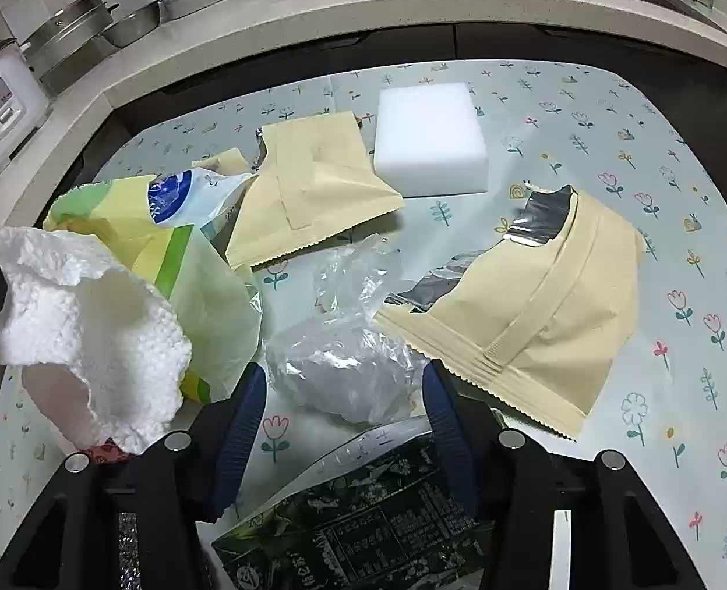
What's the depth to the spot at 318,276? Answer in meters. 0.204 meters.
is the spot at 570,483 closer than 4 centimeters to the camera No.
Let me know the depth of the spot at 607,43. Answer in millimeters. 300 millimeters.
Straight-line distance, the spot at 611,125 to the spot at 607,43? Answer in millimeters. 223 millimeters.
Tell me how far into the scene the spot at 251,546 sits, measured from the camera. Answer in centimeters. 10.0 centimeters.
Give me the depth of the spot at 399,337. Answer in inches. 5.0 inches.
